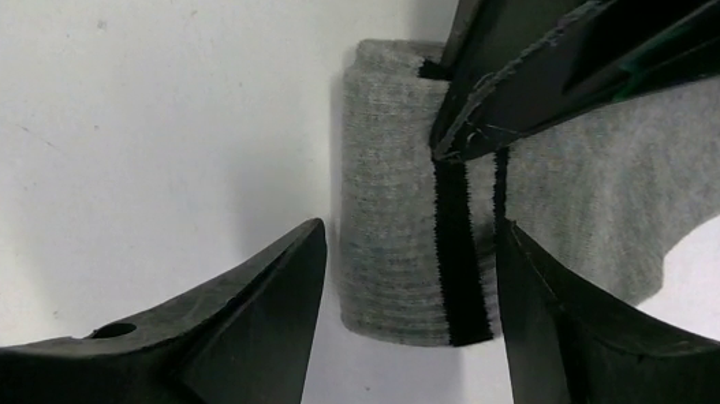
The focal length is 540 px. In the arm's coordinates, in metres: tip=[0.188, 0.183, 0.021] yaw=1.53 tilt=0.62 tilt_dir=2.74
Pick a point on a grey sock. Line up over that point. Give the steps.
Grey sock: at (610, 186)
Where the gripper would land: (408, 231)
Offset right in the picture ≈ 0.070 m
Offset up in the picture ≈ 0.003 m
Picture right, in the arm's axes = (cos(yaw), sin(yaw)) = (cos(1.53), sin(1.53)) = (0.041, 0.999)
Picture up, in the arm's axes = (-sin(yaw), cos(yaw)) = (-0.999, 0.041)
Move = offset right · picture right + offset up · picture up = 0.070 · (0.041, 0.999) + 0.003 · (-0.999, 0.041) = (0.000, 0.070) m
New position = tip + move = (0.188, 0.183) + (0.000, 0.070) = (0.188, 0.253) m
Distance to move = √(0.000² + 0.070²) = 0.070 m
Lined up before moving (within 0.02 m)? 0.070 ≥ 0.02, so no
